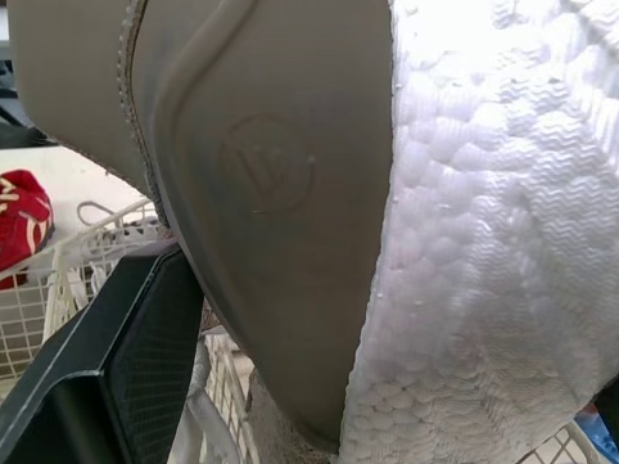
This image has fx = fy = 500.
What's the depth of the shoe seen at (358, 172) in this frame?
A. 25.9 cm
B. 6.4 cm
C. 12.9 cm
B
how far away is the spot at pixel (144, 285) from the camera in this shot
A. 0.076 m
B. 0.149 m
A
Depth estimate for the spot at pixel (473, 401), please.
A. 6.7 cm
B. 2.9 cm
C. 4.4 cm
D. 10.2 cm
A
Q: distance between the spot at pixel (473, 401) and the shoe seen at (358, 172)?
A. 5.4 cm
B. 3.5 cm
B
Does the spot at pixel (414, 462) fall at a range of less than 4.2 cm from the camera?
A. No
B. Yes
A
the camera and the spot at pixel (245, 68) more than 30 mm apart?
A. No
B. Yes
B
